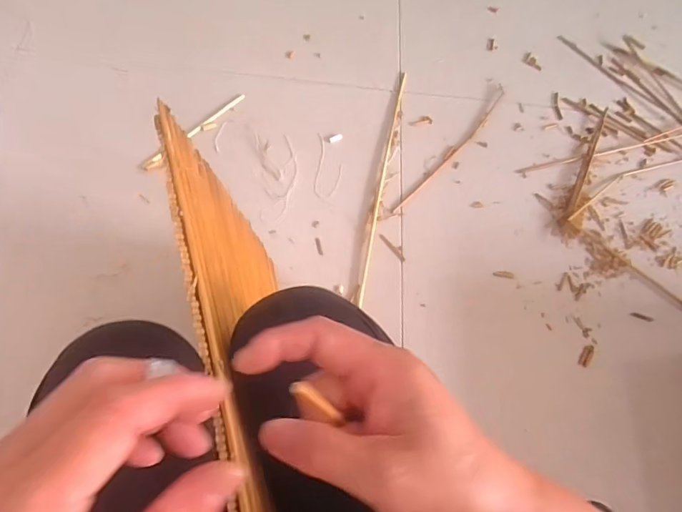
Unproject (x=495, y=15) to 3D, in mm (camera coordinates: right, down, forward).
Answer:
(357, -558, 1096)

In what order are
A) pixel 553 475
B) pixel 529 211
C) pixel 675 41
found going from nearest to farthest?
pixel 553 475, pixel 529 211, pixel 675 41

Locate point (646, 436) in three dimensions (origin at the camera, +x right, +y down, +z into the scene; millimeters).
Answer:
(611, 361, 944)

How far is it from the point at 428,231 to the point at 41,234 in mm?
670

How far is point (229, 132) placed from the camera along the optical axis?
2.997ft

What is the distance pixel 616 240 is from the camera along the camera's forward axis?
878 millimetres

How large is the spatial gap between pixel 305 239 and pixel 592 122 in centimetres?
64.6

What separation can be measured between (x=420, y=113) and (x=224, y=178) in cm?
42.1

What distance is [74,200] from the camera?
820mm

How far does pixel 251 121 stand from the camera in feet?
3.047

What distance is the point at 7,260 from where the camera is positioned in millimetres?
787

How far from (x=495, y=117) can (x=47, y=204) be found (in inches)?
33.91

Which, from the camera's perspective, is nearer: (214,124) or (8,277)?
(8,277)

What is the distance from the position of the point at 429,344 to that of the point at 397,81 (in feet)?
1.863

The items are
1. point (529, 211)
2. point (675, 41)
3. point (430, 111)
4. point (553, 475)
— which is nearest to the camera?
point (553, 475)

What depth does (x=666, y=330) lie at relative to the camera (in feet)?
2.788

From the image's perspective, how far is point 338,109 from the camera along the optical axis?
96.7 centimetres

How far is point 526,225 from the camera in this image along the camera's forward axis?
860mm

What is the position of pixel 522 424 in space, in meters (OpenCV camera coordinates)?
(0.291, 0.270, 0.759)

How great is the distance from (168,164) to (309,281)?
16.77 inches

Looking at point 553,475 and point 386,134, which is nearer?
point 553,475

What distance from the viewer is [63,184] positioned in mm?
824
